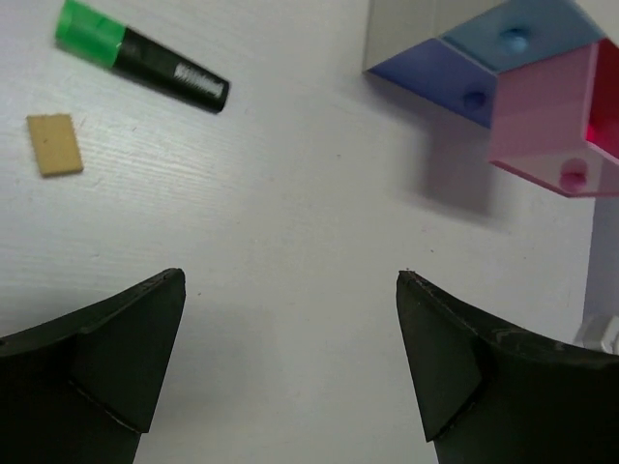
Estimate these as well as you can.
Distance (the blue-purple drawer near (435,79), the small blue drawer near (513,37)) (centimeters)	9
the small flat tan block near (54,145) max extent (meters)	0.03
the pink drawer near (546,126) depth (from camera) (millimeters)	274
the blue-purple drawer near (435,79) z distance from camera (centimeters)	34
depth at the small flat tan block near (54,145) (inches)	8
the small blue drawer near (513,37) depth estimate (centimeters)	26
